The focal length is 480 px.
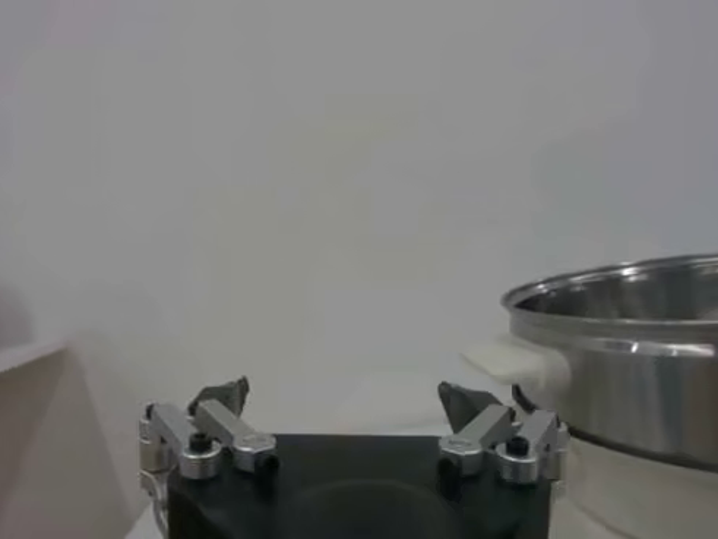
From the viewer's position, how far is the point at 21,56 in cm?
67.4

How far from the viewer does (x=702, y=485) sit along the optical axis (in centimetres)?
25.9

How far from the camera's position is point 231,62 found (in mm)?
684

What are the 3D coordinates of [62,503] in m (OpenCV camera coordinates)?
(-0.476, 0.374, 0.732)

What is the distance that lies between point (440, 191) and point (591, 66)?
27.4 centimetres

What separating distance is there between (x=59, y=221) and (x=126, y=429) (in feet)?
1.100

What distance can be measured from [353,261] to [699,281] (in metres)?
0.410

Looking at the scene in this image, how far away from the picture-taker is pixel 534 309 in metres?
0.454

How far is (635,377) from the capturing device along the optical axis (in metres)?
0.271

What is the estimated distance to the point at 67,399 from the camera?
71.6 centimetres

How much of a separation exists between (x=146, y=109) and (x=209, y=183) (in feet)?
0.468

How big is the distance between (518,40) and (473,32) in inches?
2.56

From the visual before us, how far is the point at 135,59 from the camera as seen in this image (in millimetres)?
679

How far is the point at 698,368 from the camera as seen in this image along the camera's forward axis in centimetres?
25.2

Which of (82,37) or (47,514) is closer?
(82,37)

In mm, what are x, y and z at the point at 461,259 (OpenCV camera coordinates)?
(148, -14, 717)

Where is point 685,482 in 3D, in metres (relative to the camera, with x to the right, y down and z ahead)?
(0.173, 0.113, 0.265)

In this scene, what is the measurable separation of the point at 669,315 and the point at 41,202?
0.812 meters

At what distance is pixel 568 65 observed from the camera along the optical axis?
0.700 m
